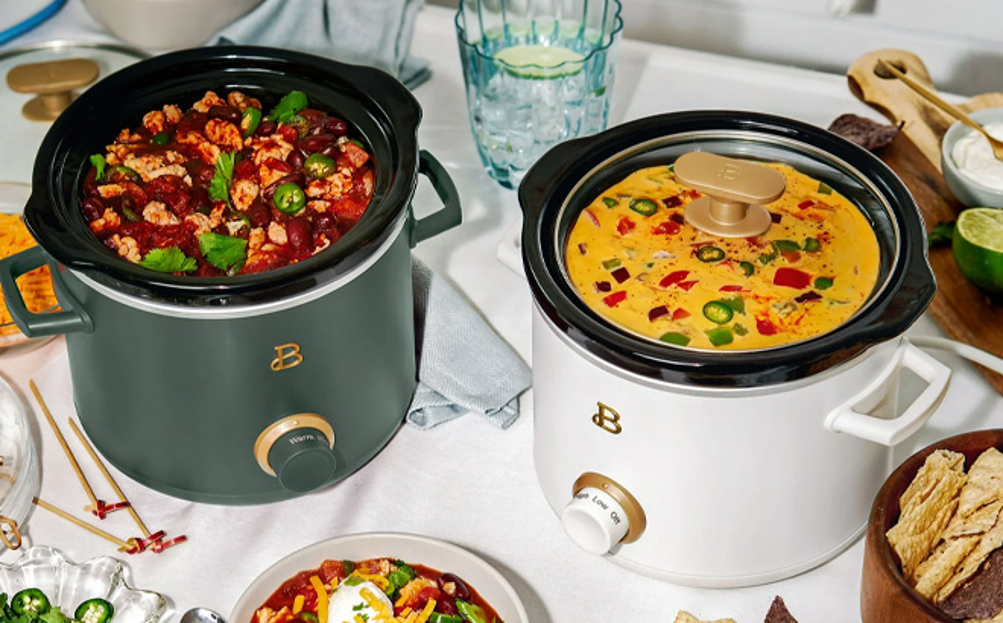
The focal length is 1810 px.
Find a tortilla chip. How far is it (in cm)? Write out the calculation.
Position in the image: (927, 509)
Endpoints: (903, 576), (950, 452)
Span in pixels = √((950 - 903)² + (576 - 452)²) = 133 px
True span ≈ 6.6 cm
Distance from the camera = focal length × true span / span in pixels = 1810 × 6.6 / 133 = 89.8 cm
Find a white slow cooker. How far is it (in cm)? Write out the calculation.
Position in the image: (721, 412)
Endpoints: (721, 111), (721, 585)
Span in pixels = 585 - 111 = 474 px
True span ≈ 24.2 cm
Distance from the camera = focal length × true span / span in pixels = 1810 × 24.2 / 474 = 92.4 cm
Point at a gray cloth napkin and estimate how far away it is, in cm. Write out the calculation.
Position in the image: (459, 359)
Endpoints: (414, 259), (500, 427)
Span in pixels = √((500 - 414)² + (427 - 259)²) = 189 px
True span ≈ 11.6 cm
Distance from the camera = focal length × true span / span in pixels = 1810 × 11.6 / 189 = 111.1 cm
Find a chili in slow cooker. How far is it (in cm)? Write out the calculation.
Position in the image: (227, 186)
Endpoints: (81, 204), (373, 170)
Span in pixels = √((373 - 81)² + (204 - 170)²) = 294 px
True span ≈ 16.3 cm
Distance from the camera = focal length × true span / span in pixels = 1810 × 16.3 / 294 = 100.4 cm
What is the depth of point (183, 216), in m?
0.996
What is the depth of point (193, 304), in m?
0.917
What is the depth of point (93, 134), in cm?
103.0
